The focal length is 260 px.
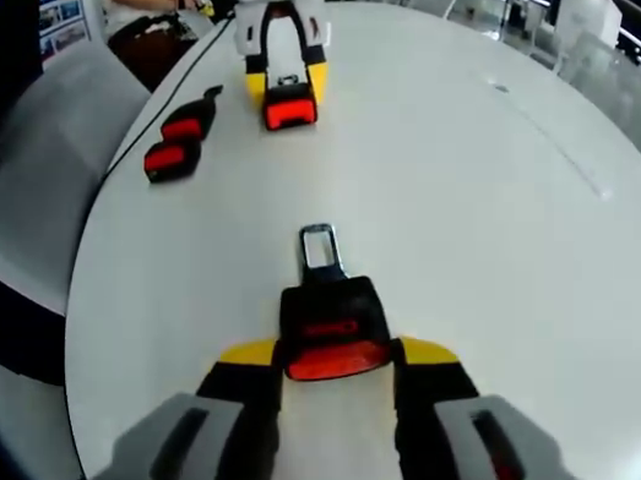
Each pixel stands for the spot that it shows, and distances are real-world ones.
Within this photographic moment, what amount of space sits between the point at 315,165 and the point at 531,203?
0.198 m

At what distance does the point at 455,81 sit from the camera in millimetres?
310

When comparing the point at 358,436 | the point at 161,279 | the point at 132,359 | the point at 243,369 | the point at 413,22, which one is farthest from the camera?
the point at 413,22

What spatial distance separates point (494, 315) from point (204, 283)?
18.4 cm

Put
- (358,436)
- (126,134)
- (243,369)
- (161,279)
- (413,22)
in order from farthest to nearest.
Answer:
1. (413,22)
2. (126,134)
3. (161,279)
4. (358,436)
5. (243,369)

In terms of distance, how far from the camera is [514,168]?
0.199 meters

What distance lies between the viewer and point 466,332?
0.127 m

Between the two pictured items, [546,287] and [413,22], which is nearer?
[546,287]

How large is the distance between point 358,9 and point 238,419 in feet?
4.442

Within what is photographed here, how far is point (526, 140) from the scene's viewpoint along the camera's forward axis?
0.749ft

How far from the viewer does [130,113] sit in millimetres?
319

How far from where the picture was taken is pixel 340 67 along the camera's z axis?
1.085 feet

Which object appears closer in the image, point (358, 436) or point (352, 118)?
point (358, 436)

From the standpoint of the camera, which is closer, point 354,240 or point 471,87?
point 354,240

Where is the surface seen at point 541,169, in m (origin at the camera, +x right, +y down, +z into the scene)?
(0.242, -0.074, 0.199)

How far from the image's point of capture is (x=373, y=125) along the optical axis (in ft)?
0.772

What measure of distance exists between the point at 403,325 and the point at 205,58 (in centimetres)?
65.8

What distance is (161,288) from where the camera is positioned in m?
0.151

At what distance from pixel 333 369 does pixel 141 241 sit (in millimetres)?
173

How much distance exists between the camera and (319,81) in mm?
231

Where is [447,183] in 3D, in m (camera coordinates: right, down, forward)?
(0.104, -0.046, 0.189)

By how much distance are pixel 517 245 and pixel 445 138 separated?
12.8 centimetres

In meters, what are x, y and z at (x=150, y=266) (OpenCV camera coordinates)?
(-0.125, 0.021, 0.160)
